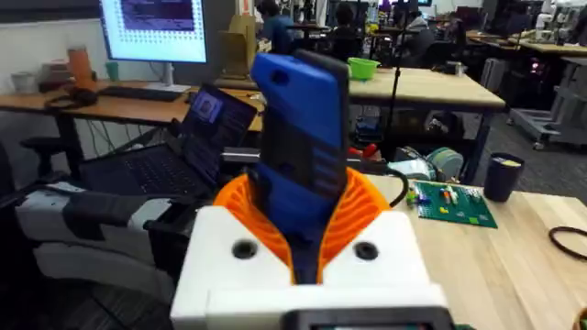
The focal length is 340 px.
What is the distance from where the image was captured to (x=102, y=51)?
2.390m

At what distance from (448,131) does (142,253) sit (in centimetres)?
252.8

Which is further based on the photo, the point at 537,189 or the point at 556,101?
the point at 556,101

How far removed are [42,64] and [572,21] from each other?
5459mm

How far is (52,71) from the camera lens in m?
1.894

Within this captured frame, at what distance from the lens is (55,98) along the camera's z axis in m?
1.664

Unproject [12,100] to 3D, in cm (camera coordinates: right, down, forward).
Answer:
(-138.9, -29.2, 163.2)

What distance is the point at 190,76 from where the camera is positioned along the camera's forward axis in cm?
221.1

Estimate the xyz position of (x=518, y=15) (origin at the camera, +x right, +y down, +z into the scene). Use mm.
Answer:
(3099, -2039, 4691)

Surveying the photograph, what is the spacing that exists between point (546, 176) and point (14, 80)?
12.180 ft

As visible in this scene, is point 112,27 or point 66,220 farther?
point 112,27

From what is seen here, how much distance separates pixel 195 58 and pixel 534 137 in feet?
11.708

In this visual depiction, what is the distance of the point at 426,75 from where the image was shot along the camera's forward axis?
2.508 metres

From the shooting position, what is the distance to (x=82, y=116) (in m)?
1.489

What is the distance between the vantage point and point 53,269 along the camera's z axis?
0.410 m

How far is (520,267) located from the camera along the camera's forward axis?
62.8 cm

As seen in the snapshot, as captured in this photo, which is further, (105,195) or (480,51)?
(480,51)
